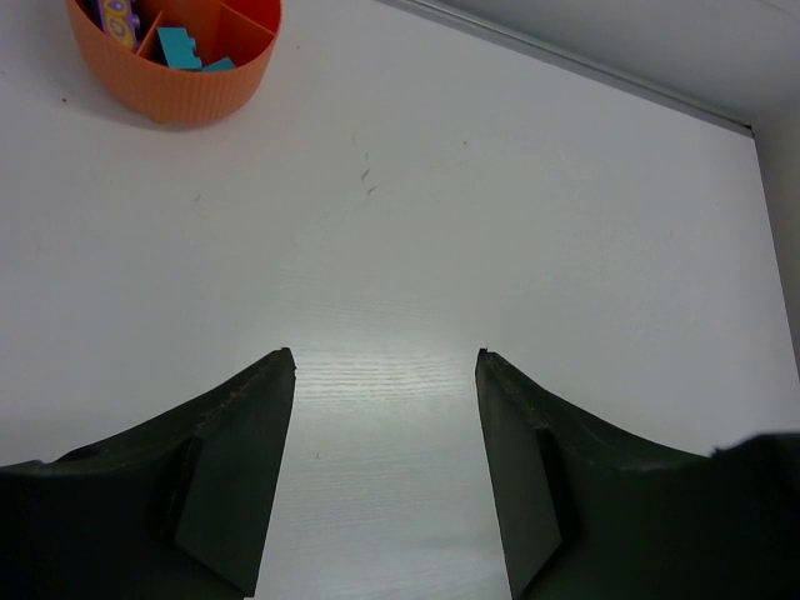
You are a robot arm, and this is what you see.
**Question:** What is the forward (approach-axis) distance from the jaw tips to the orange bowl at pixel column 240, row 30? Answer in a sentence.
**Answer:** Moving straight along its axis, the tool tip reaches the level of the orange bowl at pixel column 240, row 30 after 32.0 cm.

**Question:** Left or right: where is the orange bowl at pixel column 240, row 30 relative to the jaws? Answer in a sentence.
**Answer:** Relative to the gripper, the orange bowl at pixel column 240, row 30 is on the left.

